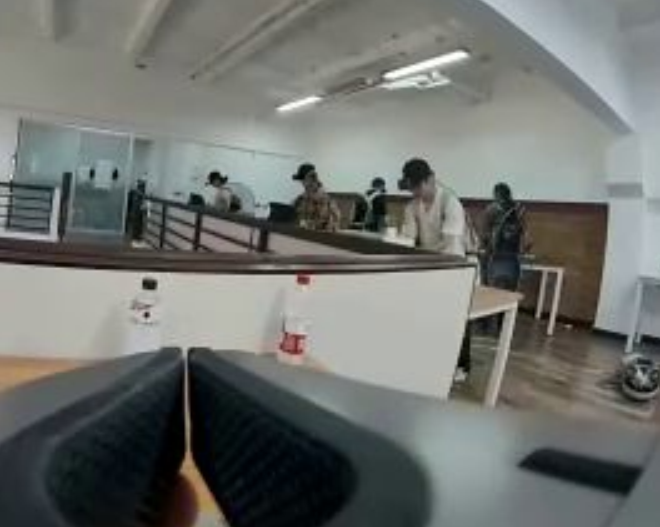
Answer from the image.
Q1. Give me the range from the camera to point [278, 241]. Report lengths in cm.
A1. Point [278, 241] sits about 275.5 centimeters away.

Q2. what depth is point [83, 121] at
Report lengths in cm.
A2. 433.9 centimeters from the camera.

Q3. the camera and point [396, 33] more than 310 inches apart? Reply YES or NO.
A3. NO

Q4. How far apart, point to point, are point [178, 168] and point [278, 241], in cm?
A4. I'd say 324.5 centimeters.

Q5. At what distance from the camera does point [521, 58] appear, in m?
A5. The camera is 2.149 meters from point [521, 58].

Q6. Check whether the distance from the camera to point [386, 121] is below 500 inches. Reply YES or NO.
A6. YES

